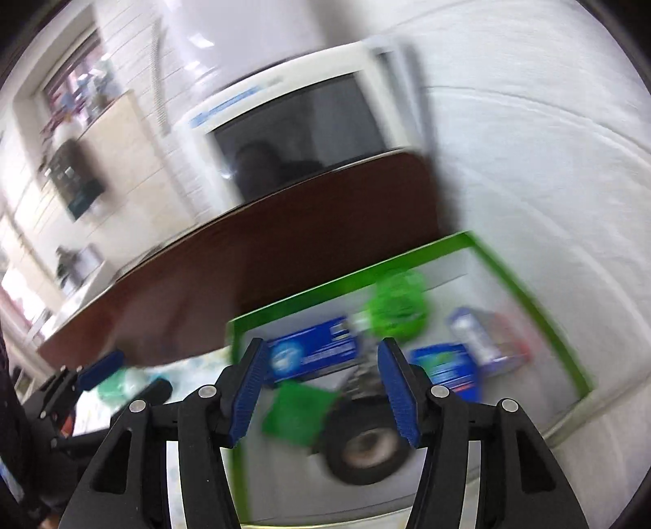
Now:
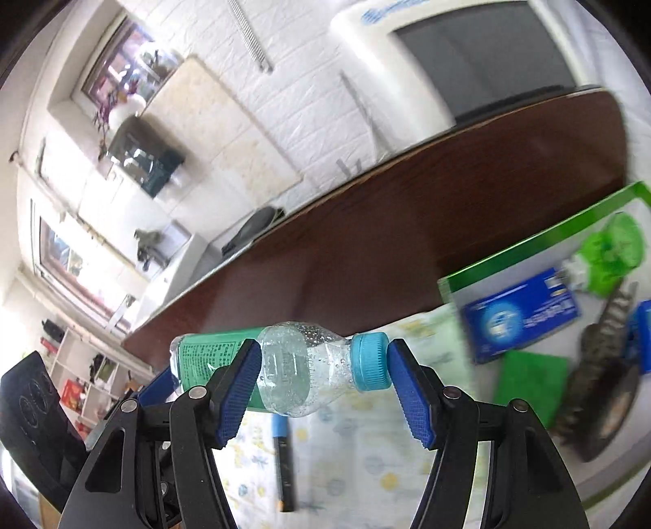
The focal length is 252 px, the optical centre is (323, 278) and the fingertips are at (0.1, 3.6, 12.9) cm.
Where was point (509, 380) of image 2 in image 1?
[280, 404]
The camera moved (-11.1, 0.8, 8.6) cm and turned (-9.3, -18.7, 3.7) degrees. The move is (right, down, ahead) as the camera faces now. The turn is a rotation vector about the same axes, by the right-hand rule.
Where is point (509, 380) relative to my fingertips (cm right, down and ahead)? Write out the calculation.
Match in image 1: (280, 404)
Lens distortion: too large to triangulate
Depth by eye ≈ 15.5 cm
Right of the camera ≈ 15.6 cm
Down from the camera ≈ 8.6 cm
Offset = (right, down, depth) − fingertips = (15.6, 8.6, 15.5) − (0.1, 3.6, 12.9) = (15.5, 5.0, 2.6) cm
Would the fingertips close on that exact spot? no
